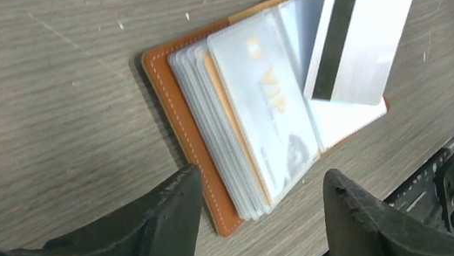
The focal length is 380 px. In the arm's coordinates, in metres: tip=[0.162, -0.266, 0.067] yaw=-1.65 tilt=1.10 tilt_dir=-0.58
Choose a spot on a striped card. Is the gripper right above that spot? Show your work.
Striped card: at (365, 32)
Going straight down, the gripper lands at: (188, 168)
Error right in the picture ~ 0.092 m
Error up in the picture ~ 0.078 m
Picture right, in the arm's axes = (cos(yaw), sin(yaw)) = (cos(-1.65), sin(-1.65)) = (-0.079, -0.997)
Picture up, in the arm's axes = (-sin(yaw), cos(yaw)) = (0.997, -0.079)
Move = error right * picture right + error up * picture up = 0.092 * (-0.079, -0.997) + 0.078 * (0.997, -0.079) = (0.070, -0.098) m
Target = tip + move = (0.162, -0.266) + (0.070, -0.098) = (0.232, -0.364) m
Length of the move = sqrt(0.070**2 + (-0.098)**2) = 0.120 m
Lined up (within 0.02 m)? 0.120 >= 0.02, so no
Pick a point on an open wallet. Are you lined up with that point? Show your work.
Open wallet: at (182, 114)
Going straight down, the gripper lands at: (188, 168)
Error right in the picture ~ -0.010 m
Error up in the picture ~ 0.026 m
Picture right, in the arm's axes = (cos(yaw), sin(yaw)) = (cos(-1.65), sin(-1.65)) = (-0.079, -0.997)
Picture up, in the arm's axes = (-sin(yaw), cos(yaw)) = (0.997, -0.079)
Move = error right * picture right + error up * picture up = -0.010 * (-0.079, -0.997) + 0.026 * (0.997, -0.079) = (0.027, 0.008) m
Target = tip + move = (0.162, -0.266) + (0.027, 0.008) = (0.189, -0.258) m
Length of the move = sqrt(0.027**2 + 0.008**2) = 0.028 m
Lined up (within 0.02 m)? 0.028 >= 0.02, so no
